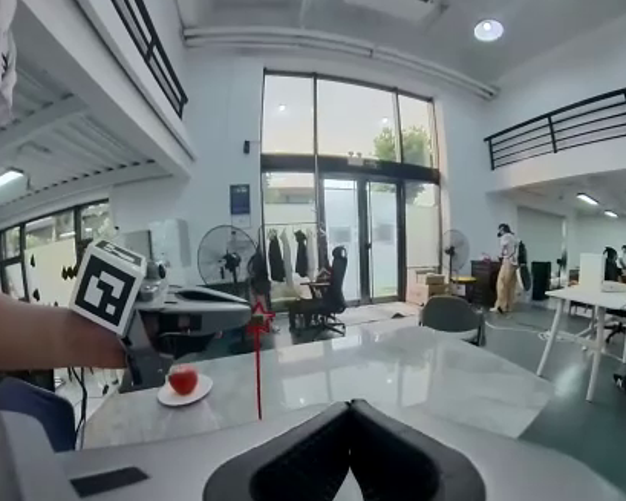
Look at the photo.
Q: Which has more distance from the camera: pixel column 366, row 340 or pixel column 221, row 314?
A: pixel column 366, row 340
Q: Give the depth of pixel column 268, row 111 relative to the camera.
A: 3691mm
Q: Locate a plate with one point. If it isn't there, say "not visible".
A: column 170, row 399
